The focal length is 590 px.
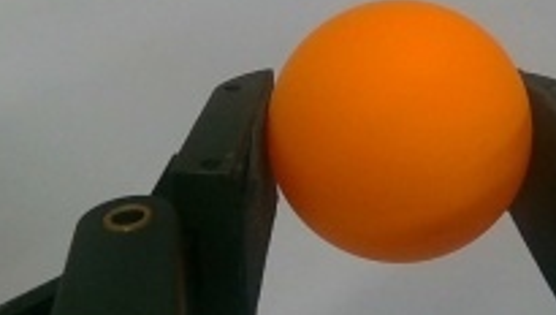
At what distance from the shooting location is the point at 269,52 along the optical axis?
0.264 meters

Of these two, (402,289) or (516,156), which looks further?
(402,289)

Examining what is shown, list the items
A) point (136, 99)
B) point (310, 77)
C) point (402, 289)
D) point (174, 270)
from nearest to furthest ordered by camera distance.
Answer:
point (174, 270) → point (310, 77) → point (402, 289) → point (136, 99)

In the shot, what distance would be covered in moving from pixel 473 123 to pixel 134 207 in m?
0.047

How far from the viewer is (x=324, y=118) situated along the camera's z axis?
84 millimetres

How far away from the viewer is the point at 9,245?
0.746 feet

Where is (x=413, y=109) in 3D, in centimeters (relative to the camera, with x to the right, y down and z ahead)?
(1.9, -0.7, 8.0)

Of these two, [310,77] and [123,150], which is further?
[123,150]

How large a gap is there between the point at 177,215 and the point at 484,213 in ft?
0.144

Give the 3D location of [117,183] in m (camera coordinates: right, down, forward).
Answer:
(-0.062, 0.010, 0.238)

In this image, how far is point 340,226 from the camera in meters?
0.087

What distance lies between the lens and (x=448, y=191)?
8.1cm

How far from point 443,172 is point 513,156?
0.042 ft

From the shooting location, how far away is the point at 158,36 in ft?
0.862

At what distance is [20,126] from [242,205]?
0.638ft

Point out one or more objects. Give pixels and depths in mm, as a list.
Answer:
- orange ball [400,131]: 80 mm

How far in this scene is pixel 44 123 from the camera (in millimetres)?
245

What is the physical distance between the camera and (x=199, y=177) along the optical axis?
0.075 metres
